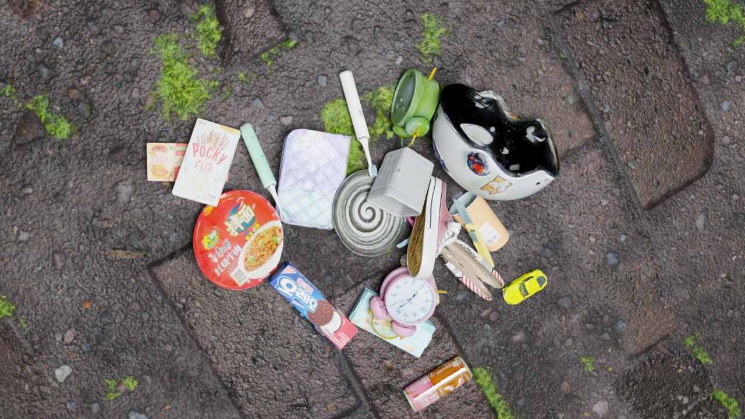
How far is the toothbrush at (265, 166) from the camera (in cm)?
103.4
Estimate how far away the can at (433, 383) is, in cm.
115.7
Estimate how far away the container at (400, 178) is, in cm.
107.3
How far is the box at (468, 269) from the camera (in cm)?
113.9
